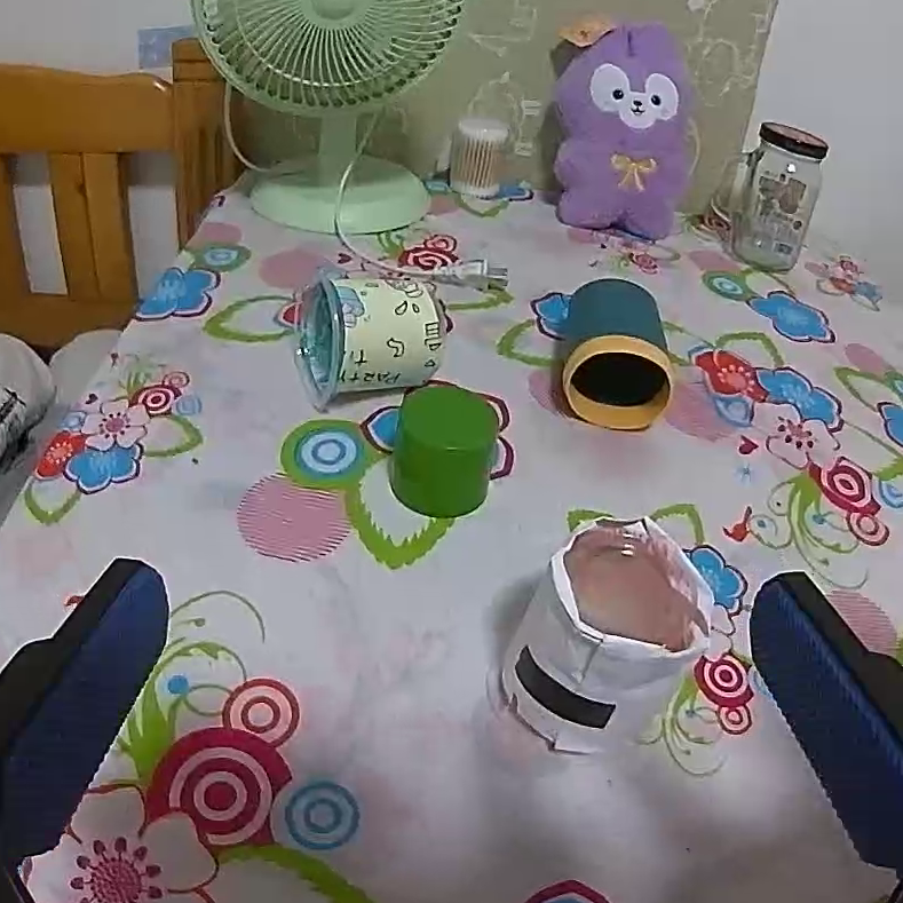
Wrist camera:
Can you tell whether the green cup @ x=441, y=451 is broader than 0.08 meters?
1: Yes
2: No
2
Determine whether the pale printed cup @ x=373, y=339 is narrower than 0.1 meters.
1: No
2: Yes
2
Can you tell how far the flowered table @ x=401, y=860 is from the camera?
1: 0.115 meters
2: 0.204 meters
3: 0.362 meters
2
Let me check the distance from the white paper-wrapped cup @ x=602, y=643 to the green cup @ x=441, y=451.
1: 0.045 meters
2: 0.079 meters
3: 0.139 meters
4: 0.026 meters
3
